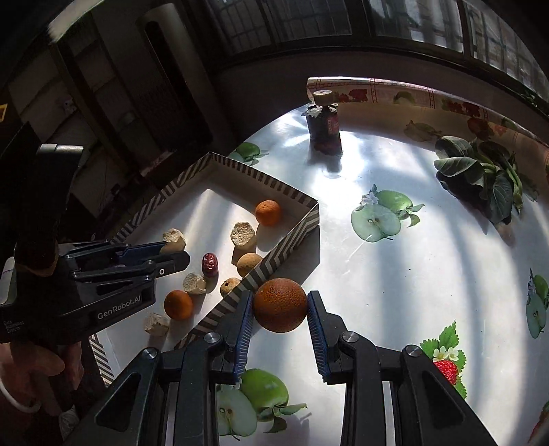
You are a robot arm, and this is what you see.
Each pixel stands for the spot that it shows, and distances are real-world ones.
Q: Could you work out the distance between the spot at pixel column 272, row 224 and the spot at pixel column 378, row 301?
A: 0.14 m
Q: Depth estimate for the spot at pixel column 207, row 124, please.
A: 1.55 m
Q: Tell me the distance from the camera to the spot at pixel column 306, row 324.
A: 0.18 m
